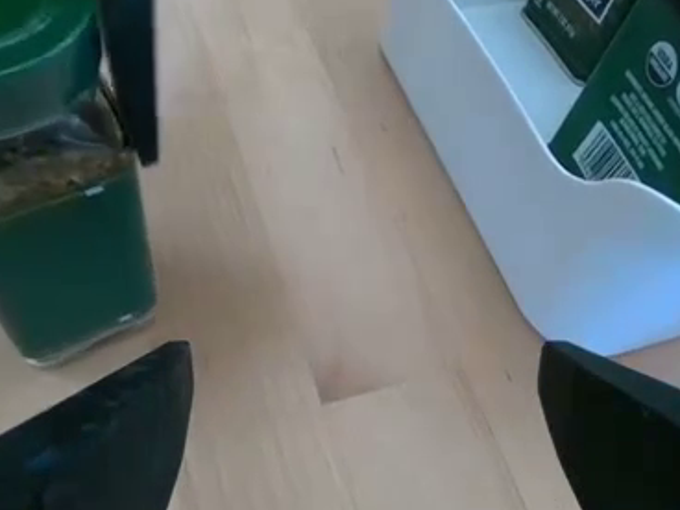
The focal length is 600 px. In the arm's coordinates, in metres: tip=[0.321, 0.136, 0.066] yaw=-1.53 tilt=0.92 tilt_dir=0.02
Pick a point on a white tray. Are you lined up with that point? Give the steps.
White tray: at (503, 217)
Spot straight below the gripper: (346, 476)
Offset right in the image ~ 0.052 m
Offset up in the image ~ 0.080 m
Image right, in the arm's axes = (cos(yaw), sin(yaw)) = (cos(-1.53), sin(-1.53)) = (0.041, -0.999)
Image up, in the arm's axes = (-sin(yaw), cos(yaw)) = (0.999, 0.041)
Move = offset right * image right + offset up * image up = 0.052 * (0.041, -0.999) + 0.080 * (0.999, 0.041) = (0.082, -0.049) m
Goal = tip + move = (0.321, 0.136) + (0.082, -0.049) = (0.403, 0.087) m
Length of the move = sqrt(0.082**2 + (-0.049)**2) = 0.096 m
Lined up (within 0.02 m)? 0.096 >= 0.02, so no
